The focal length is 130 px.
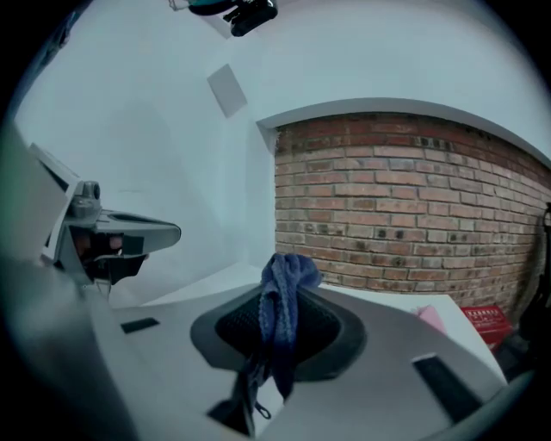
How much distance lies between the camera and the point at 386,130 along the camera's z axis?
1.314ft

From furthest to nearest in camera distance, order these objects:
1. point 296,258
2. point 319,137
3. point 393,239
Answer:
point 319,137
point 393,239
point 296,258

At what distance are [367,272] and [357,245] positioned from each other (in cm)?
13.5

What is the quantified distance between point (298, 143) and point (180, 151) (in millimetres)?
528

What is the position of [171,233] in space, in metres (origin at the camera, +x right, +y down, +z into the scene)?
(-0.146, 0.018, 0.144)

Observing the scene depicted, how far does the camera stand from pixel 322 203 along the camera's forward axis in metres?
0.57

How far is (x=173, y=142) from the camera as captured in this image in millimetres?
352

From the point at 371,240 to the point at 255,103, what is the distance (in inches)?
32.55

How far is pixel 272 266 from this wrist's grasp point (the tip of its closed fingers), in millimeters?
13

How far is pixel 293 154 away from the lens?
611 mm

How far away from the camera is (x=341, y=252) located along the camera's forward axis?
546 millimetres

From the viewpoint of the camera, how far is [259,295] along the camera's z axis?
8.5cm

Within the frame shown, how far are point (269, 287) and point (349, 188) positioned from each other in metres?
0.55

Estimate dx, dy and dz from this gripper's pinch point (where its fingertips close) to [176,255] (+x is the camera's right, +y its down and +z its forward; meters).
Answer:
(-0.374, 0.077, 0.289)

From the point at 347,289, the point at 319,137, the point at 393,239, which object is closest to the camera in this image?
the point at 347,289

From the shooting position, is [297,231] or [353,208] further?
[297,231]

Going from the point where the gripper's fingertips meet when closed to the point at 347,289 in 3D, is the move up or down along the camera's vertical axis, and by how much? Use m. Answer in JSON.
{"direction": "down", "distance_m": 0.162}

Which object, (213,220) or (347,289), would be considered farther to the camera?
(213,220)

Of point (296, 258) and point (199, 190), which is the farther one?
point (199, 190)

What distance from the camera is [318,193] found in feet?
1.88

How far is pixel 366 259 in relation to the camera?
0.50 meters

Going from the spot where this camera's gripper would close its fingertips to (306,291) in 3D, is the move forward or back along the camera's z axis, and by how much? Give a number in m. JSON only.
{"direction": "back", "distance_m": 0.021}

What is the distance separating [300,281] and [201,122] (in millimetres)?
682

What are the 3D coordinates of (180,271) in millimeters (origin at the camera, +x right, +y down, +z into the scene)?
(-377, 195, 399)

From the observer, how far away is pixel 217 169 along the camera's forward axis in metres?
0.54

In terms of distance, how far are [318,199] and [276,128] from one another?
0.46 metres

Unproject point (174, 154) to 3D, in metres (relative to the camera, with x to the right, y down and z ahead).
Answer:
(-0.387, -0.240, 0.365)
